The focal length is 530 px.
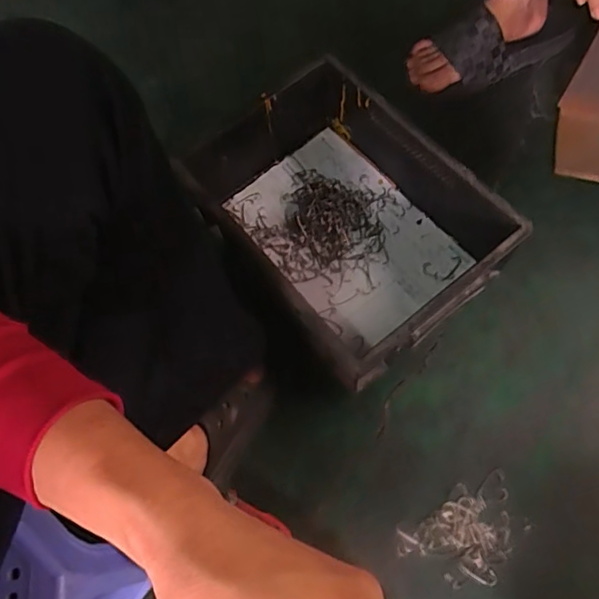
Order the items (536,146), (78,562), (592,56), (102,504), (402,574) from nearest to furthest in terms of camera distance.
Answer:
(102,504)
(78,562)
(402,574)
(592,56)
(536,146)

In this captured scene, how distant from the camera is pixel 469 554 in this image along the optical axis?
55.3cm

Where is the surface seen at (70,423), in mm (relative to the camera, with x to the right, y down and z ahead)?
(-98, 53, 229)

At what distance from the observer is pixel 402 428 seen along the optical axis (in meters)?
0.609

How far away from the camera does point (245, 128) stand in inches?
25.79

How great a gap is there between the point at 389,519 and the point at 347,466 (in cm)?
6.8

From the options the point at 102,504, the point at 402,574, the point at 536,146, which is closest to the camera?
the point at 102,504

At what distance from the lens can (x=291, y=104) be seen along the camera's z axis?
666 mm

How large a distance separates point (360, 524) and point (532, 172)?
1.655 feet

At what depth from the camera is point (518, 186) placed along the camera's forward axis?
28.21 inches

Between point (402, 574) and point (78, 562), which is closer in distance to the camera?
point (78, 562)

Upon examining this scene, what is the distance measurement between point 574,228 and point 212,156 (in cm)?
47.3

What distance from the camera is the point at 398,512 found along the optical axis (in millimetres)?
572

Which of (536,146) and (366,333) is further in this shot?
(536,146)

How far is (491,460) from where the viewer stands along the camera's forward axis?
1.960 ft

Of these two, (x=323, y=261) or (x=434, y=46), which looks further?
(x=434, y=46)

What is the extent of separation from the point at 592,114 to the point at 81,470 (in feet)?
2.591

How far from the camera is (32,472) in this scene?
0.228 meters

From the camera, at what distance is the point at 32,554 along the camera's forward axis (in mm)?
440

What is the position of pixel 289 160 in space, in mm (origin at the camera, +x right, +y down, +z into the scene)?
(-13, -190, 733)

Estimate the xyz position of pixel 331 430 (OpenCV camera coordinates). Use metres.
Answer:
(0.035, 0.147, 0.597)

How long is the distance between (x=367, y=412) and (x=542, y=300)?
26.6 centimetres

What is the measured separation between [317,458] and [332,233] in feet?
0.924
